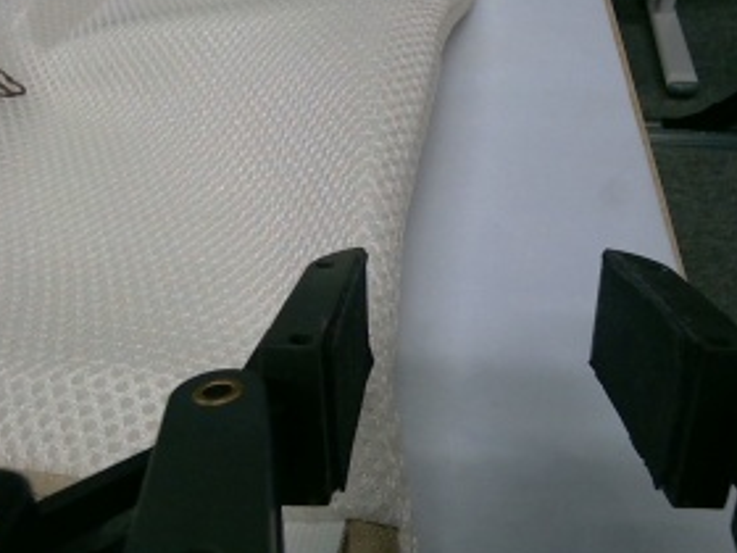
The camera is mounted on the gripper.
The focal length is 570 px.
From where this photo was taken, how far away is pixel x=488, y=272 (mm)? 153 mm.
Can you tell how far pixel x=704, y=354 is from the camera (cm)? 6.7 cm.
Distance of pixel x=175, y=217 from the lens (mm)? 185 mm.
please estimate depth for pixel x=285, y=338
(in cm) 7.6 cm.
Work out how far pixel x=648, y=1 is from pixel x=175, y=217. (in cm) 169.8 cm.
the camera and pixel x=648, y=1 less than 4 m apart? Yes.
